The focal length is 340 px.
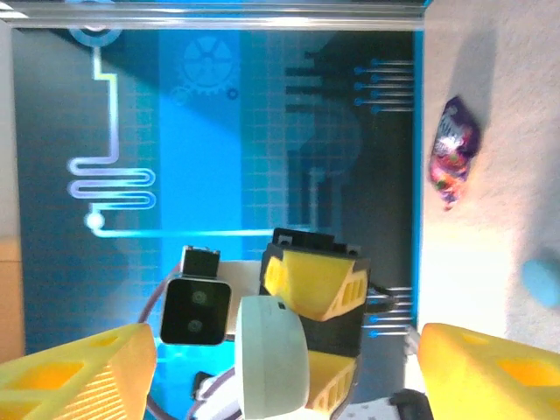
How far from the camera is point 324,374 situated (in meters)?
0.161

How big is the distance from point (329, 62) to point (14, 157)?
773mm

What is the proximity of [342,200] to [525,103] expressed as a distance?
43.1cm

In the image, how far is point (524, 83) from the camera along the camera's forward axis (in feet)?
1.440

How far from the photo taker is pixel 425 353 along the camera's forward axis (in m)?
0.089

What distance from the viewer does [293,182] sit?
0.814 m

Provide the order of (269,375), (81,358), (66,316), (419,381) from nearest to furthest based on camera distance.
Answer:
(81,358) < (269,375) < (419,381) < (66,316)

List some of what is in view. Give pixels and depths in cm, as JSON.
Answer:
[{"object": "case", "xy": [273, 367], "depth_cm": 12.1}]

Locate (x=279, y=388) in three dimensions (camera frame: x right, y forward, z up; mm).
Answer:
(-1, 120, -62)

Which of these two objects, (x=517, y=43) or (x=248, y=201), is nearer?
(x=517, y=43)

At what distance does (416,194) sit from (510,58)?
1.223 ft

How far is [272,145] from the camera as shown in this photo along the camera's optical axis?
2.656 feet

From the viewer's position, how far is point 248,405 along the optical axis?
121 mm

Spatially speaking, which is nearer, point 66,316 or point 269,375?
point 269,375

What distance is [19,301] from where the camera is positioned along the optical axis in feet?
2.653

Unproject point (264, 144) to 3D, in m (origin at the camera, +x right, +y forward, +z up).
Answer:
(-0.039, 0.809, 0.162)

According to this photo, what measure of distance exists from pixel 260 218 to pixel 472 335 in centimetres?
74.1

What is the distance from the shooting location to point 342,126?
2.662 feet
